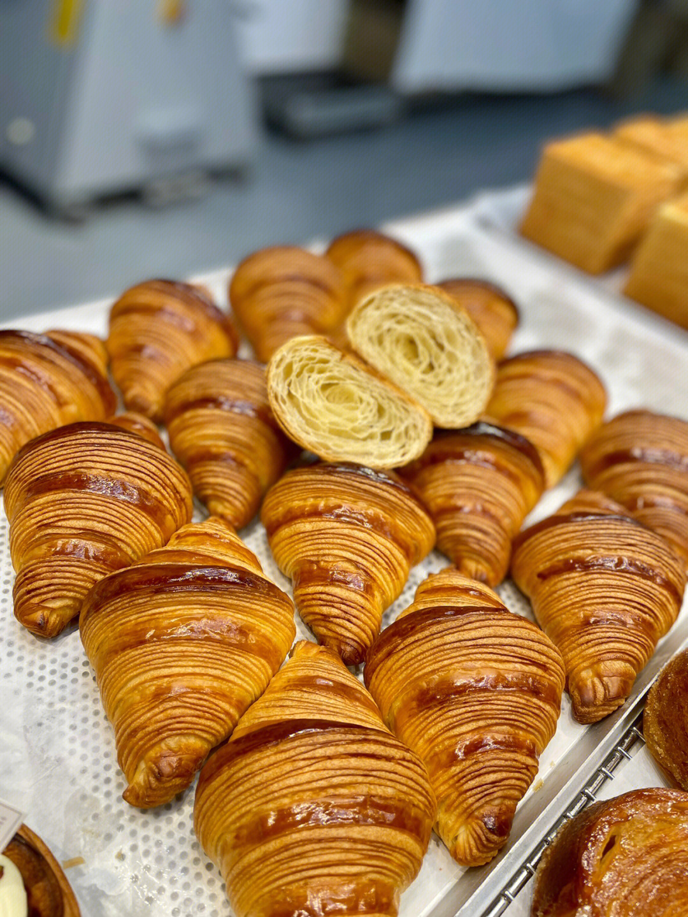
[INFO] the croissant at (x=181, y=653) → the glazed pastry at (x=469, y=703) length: 12 cm
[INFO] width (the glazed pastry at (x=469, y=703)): 8 cm
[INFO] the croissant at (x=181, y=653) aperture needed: 8 cm
